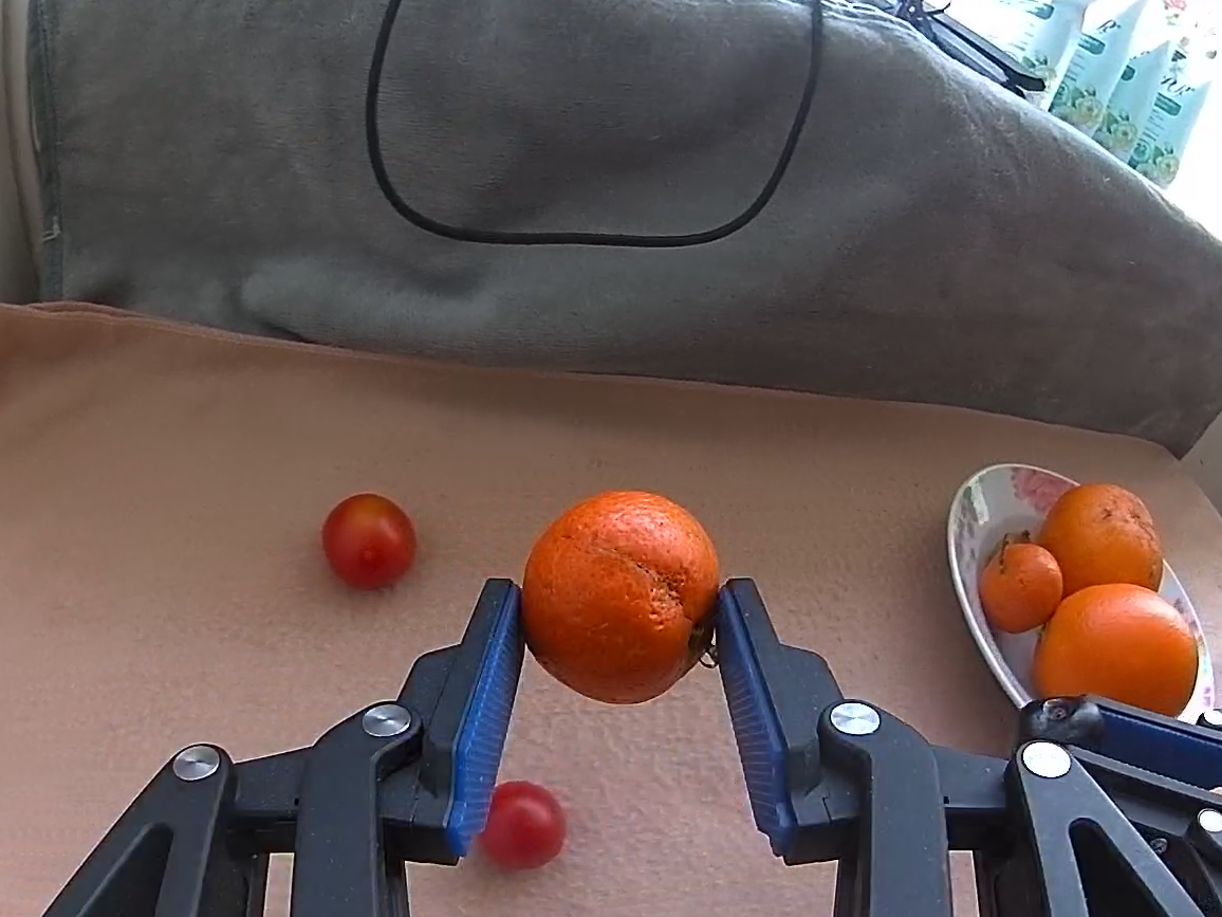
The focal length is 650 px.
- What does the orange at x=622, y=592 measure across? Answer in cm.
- Just about 3.3 cm.
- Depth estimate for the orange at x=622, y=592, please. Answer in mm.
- Close to 105 mm.
